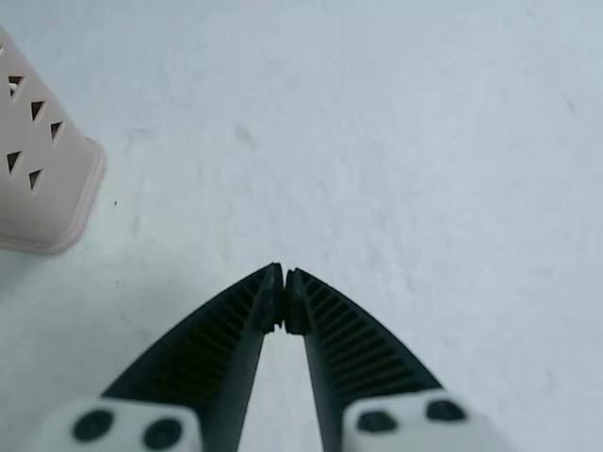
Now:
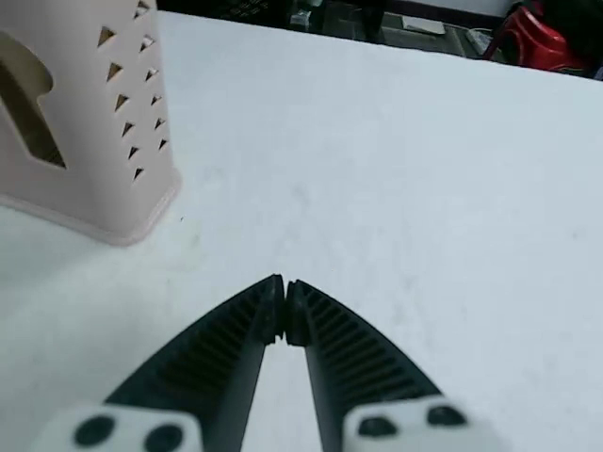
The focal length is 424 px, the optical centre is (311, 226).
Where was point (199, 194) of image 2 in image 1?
[128, 167]
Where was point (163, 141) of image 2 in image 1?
[55, 125]
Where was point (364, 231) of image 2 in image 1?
[325, 167]
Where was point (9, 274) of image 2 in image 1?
out of view
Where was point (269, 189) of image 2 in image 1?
[208, 141]
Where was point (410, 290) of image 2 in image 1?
[386, 227]
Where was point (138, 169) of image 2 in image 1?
[33, 173]
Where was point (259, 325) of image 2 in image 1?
on the gripper
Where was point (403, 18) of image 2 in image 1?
out of view
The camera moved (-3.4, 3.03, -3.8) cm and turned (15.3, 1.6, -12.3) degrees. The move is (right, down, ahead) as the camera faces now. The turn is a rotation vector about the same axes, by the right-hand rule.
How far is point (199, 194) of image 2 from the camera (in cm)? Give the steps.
In image 1: (128, 167)
Lens distortion: small
With the camera's turn undone = (128, 167) rotated by (-15.3, -1.6, 12.3) degrees = (121, 241)
Shift in x = 121 - 199 = -78 px
Pixels from centre = 121 - 311 = -190 px
Depth = (focal length * move right - pixels from centre * move ahead) / shift = (424 * (-3.4) - (-190) * (-3.8)) / (-78) = (-1441.6 - 722) / (-78) = -2163.6 / (-78) = 27.7 cm
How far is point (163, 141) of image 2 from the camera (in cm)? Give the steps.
In image 1: (55, 125)
Lens distortion: small
With the camera's turn undone = (55, 125) rotated by (-15.3, -1.6, 12.3) degrees = (65, 187)
Shift in x = 65 - 163 = -98 px
Pixels from centre = 65 - 311 = -246 px
Depth = (focal length * move right - pixels from centre * move ahead) / shift = (424 * (-3.4) - (-246) * (-3.8)) / (-98) = (-1441.6 - 934.8) / (-98) = -2376.4 / (-98) = 24.2 cm
